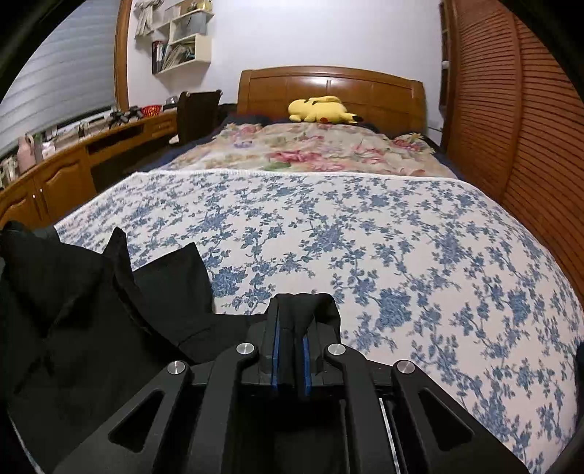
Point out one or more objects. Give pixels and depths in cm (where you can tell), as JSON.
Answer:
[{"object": "rose-patterned quilt", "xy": [328, 152], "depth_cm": 93.0}, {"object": "yellow plush toy", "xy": [321, 108], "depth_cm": 127.9}, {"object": "slatted wardrobe", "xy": [529, 127]}, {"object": "dark blue cloth", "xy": [580, 360]}, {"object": "wooden headboard", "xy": [328, 87], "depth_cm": 130.6}]

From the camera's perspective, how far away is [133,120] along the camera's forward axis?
44.76 inches

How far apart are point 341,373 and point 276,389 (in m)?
0.022

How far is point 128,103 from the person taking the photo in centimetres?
121.7

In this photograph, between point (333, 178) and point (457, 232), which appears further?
point (333, 178)

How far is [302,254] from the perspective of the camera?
374mm

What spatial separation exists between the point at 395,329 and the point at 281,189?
0.443 metres

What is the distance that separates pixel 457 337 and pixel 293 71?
5.949 ft

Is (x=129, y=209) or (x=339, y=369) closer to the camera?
(x=339, y=369)

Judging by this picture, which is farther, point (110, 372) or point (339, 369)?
point (110, 372)

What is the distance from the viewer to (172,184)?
0.655m

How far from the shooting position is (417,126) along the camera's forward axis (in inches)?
49.85

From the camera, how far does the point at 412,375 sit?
61 millimetres

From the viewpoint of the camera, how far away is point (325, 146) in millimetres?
1027

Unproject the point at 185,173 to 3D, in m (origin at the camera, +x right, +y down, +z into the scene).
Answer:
(-0.365, -0.287, 0.729)

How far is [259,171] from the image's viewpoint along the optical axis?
702 mm

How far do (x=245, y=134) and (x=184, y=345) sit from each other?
132.7 cm

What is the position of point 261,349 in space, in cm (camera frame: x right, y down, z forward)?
(-1.0, 3.4, 7.9)
